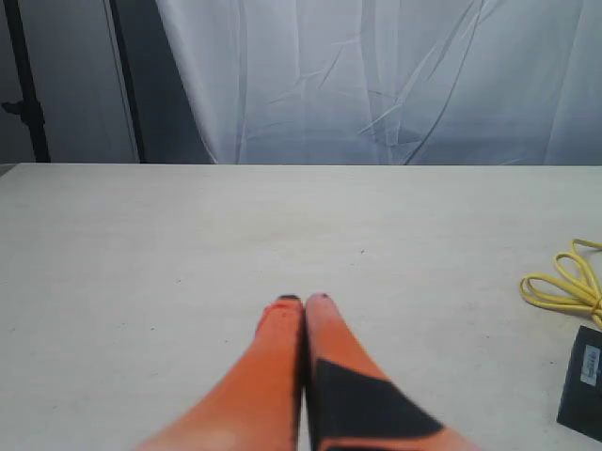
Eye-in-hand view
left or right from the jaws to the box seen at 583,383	right
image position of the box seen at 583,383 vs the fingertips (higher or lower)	lower
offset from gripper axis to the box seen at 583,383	right by 7.1 in; down by 5.5 in
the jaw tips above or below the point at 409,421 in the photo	above
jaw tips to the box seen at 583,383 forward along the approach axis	5.4 in
